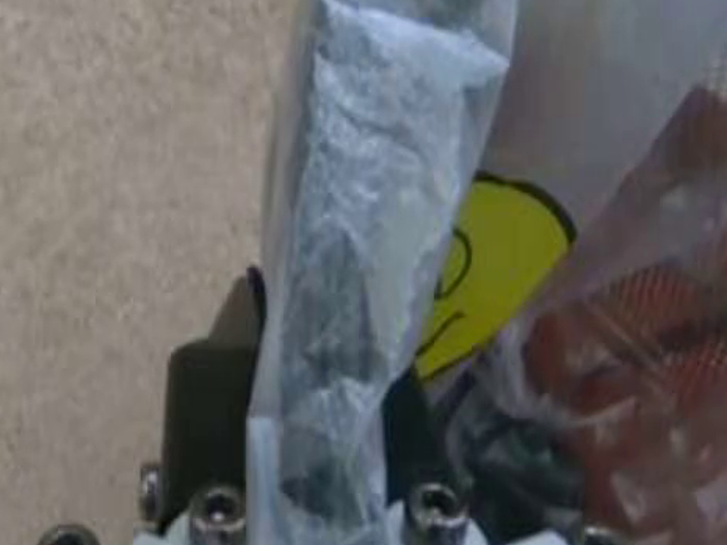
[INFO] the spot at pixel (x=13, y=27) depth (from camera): 15 inches.
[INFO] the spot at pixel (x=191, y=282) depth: 15 inches.
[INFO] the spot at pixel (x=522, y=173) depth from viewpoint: 6 inches.
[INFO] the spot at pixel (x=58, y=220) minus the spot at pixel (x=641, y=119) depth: 9 inches.
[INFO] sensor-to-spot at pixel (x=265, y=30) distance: 17 inches.
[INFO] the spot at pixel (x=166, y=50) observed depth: 16 inches.
